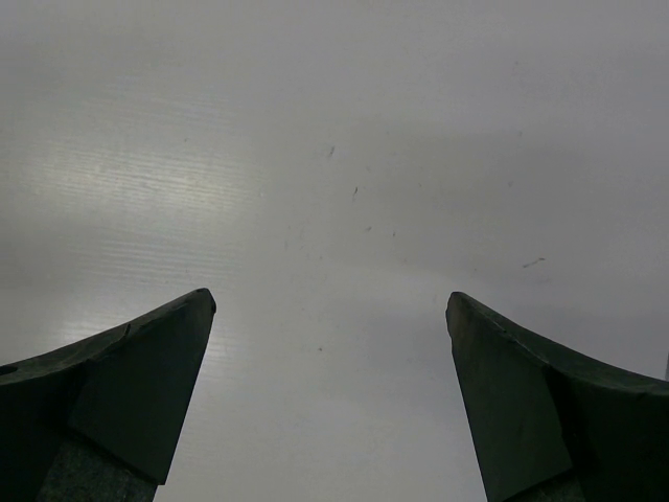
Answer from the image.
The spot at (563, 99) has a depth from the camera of 32 centimeters.
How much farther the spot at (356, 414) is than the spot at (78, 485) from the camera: 24 centimeters.
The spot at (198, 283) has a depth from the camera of 31 centimeters.
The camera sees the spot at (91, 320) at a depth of 31 centimeters.
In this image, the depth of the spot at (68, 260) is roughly 31 centimeters.
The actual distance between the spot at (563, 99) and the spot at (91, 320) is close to 41 centimeters.
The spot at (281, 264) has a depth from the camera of 32 centimeters.
